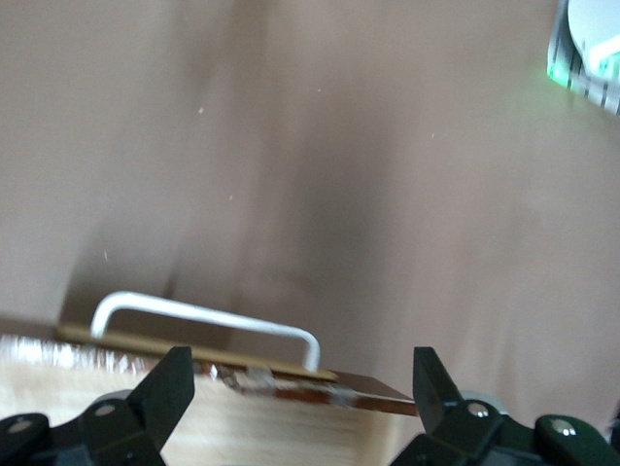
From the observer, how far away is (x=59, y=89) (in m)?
0.393

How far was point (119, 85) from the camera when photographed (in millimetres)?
410

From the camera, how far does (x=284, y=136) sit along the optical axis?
46.3cm

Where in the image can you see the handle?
(207,316)

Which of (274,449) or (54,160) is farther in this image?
(54,160)

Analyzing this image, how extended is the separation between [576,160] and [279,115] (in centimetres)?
49.6

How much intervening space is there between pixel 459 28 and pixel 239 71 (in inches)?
13.29

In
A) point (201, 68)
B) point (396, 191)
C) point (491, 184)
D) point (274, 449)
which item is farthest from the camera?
point (491, 184)

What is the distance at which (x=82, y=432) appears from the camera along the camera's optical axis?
0.105 meters

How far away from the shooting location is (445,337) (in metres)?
0.513

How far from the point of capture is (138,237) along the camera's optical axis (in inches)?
16.04

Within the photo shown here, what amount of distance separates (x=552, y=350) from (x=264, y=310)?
17.79 inches

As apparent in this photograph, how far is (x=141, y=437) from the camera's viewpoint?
0.302ft

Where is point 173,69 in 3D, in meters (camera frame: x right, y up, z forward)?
(-0.155, 0.185, 0.428)

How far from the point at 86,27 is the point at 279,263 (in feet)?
1.083

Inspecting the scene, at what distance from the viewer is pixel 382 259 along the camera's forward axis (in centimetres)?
49.3

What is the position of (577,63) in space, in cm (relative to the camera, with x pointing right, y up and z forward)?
(43.5, 27.5, 60.7)

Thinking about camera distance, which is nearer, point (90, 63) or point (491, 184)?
point (90, 63)
